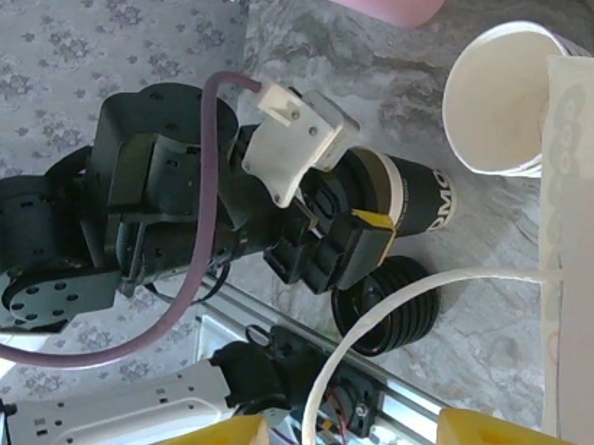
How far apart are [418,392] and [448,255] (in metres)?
0.149

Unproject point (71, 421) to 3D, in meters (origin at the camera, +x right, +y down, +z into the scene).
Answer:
(-0.196, 0.174, 0.508)

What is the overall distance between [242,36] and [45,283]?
0.665 meters

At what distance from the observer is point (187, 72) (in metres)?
0.854

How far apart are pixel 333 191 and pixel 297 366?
0.272 m

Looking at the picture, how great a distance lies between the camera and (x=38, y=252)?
1.039 feet

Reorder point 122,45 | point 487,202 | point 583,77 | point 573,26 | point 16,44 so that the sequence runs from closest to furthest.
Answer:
point 583,77 → point 573,26 → point 487,202 → point 16,44 → point 122,45

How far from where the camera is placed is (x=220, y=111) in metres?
0.326

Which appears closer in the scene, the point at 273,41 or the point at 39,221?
the point at 39,221

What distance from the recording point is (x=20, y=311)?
12.70 inches

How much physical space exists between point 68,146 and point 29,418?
1.300 ft

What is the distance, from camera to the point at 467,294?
52.5 centimetres

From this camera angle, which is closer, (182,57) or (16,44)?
(16,44)

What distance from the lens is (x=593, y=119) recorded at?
7.16 inches

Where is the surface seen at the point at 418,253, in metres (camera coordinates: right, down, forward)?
(0.125, 0.032, 0.573)

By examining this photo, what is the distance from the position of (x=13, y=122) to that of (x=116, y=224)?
49.7 cm

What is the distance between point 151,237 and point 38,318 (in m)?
0.077

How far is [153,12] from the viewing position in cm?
80.5

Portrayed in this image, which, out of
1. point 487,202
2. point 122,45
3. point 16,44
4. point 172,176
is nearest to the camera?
point 172,176

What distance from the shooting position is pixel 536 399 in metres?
0.467

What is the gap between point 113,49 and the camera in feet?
2.571

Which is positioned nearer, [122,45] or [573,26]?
[573,26]

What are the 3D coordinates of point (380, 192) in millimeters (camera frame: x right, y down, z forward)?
(70, -24, 462)
